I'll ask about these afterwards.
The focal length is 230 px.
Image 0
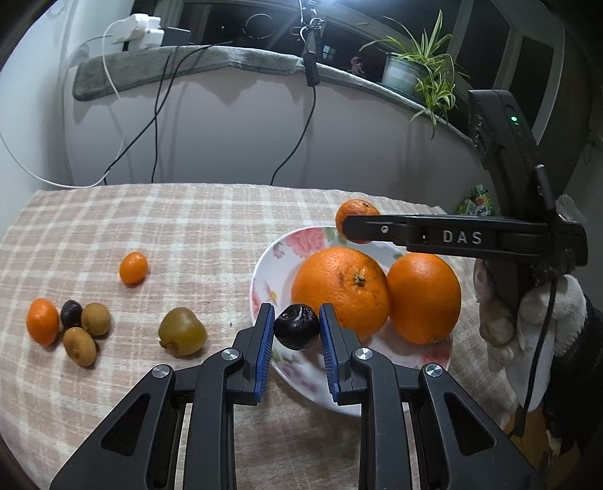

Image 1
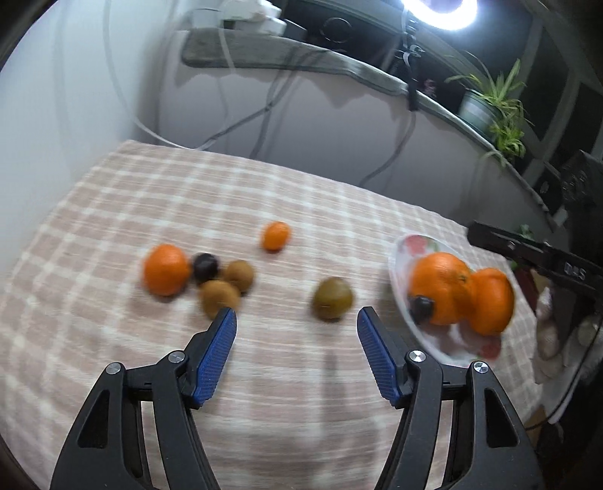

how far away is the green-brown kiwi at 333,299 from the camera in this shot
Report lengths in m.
The camera is 0.168 m from the green-brown kiwi at 333,299.

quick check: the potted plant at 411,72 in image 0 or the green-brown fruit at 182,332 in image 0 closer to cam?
Should be the green-brown fruit.

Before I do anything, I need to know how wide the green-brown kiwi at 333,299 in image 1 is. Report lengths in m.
Something like 0.037 m.

